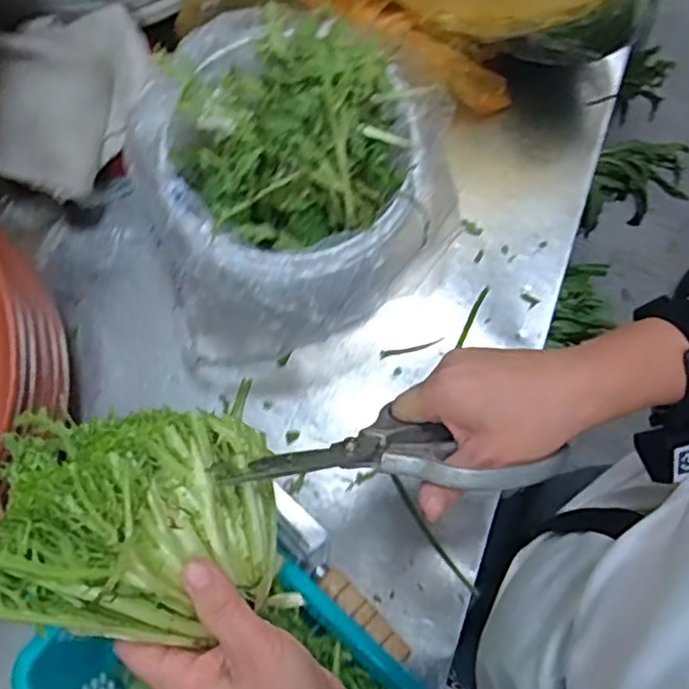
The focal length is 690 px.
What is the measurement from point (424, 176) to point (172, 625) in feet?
1.17

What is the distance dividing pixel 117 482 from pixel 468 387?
0.619 feet

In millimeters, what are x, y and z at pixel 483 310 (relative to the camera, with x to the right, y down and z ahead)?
(136, -33, 677)

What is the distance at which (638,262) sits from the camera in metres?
1.56

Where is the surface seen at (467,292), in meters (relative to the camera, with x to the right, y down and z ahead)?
(0.120, -0.051, 0.677)

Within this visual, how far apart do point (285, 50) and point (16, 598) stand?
42.4 centimetres

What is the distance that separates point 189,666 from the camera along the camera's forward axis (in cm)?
33.6

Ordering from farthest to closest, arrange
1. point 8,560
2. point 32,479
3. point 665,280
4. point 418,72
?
point 665,280 → point 418,72 → point 32,479 → point 8,560

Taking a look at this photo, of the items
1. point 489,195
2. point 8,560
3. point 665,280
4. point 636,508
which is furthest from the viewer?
point 665,280

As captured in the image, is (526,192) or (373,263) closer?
(373,263)

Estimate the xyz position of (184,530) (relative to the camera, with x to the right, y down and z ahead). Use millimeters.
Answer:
(-82, 96, 350)

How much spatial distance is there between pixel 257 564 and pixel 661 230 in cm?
145.3

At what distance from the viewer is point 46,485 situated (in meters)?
0.31

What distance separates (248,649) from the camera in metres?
0.33

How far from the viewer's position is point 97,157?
2.065ft

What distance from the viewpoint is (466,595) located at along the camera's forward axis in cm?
60.1

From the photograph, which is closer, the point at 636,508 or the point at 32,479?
the point at 32,479

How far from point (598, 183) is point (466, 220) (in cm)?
45.1

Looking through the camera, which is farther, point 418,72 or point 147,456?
point 418,72

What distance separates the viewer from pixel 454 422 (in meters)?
0.39

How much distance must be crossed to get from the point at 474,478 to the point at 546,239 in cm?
38.5

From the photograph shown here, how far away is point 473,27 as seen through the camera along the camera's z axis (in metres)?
0.59

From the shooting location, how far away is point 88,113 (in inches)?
24.19
